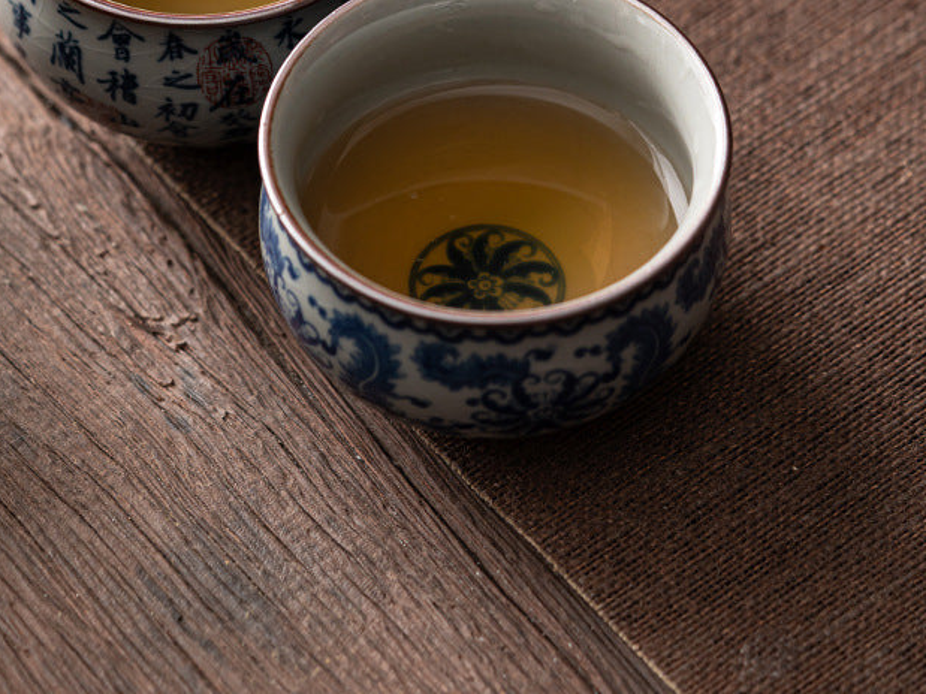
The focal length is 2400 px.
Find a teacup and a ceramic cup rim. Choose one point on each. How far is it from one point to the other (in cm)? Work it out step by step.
Teacup: at (483, 341), depth ≈ 33.3 cm
Ceramic cup rim: at (495, 317), depth ≈ 33.1 cm
Difference across the image ≈ 0.4 cm
Depth difference = 33.3 − 33.1 = 0.2 cm
Distance = √(difference across the image² + depth difference²) = √(0.4² + 0.2²) = 0.4 cm
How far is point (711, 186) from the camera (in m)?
0.343
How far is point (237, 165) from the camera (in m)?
0.414
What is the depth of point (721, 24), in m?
0.432
